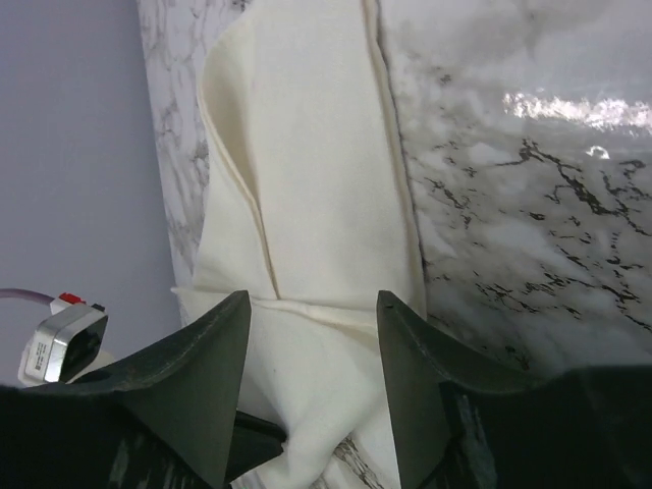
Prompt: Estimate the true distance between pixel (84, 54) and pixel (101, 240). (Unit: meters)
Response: 0.269 m

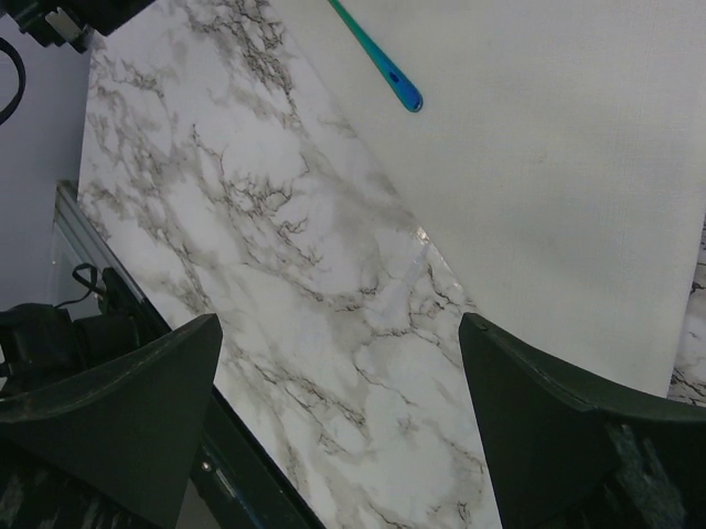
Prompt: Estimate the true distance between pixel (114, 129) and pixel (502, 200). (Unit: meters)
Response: 0.481 m

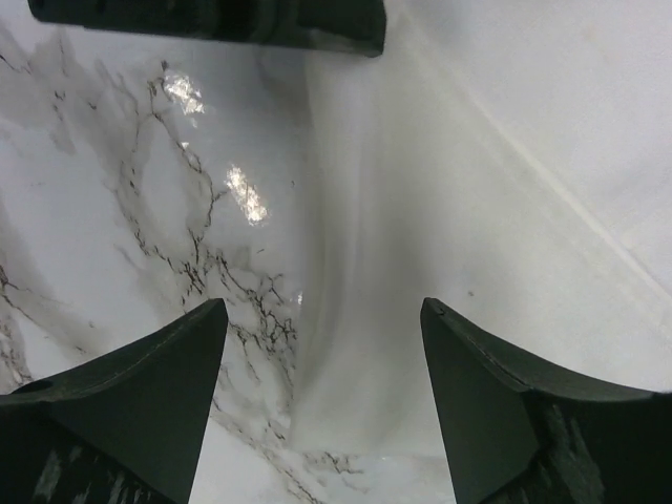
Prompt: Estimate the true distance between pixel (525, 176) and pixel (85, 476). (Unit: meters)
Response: 0.159 m

